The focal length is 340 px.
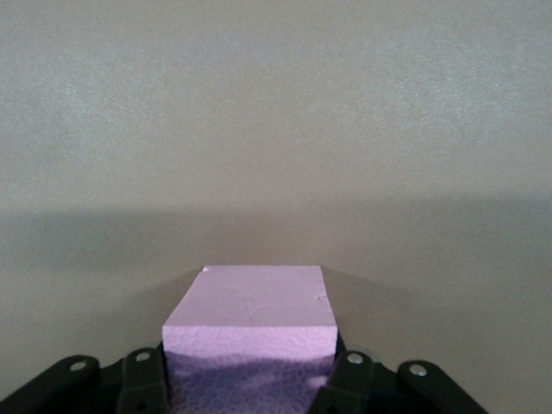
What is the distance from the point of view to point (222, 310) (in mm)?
121

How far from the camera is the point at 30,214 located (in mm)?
169

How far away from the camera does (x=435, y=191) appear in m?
0.163

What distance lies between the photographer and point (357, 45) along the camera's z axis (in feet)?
0.504

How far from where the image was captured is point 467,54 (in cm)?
15.3

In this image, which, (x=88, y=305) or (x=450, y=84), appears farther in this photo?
(x=88, y=305)

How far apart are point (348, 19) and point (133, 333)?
0.623 feet

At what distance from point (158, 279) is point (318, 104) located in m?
0.119

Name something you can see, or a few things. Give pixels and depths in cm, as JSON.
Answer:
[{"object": "pink block", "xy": [250, 310], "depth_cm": 12.1}]

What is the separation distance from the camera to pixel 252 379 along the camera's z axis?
11.2cm

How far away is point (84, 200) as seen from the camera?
0.167m

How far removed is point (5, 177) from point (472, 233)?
0.235m

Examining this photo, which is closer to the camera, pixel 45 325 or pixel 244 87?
pixel 244 87

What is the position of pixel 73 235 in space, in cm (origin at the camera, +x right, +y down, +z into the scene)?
(-10.5, 1.3, 17.0)

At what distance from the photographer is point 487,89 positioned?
155 mm

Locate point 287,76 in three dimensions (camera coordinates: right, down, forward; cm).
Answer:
(0.4, -6.3, 15.6)

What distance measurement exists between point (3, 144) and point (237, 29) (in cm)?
12.8
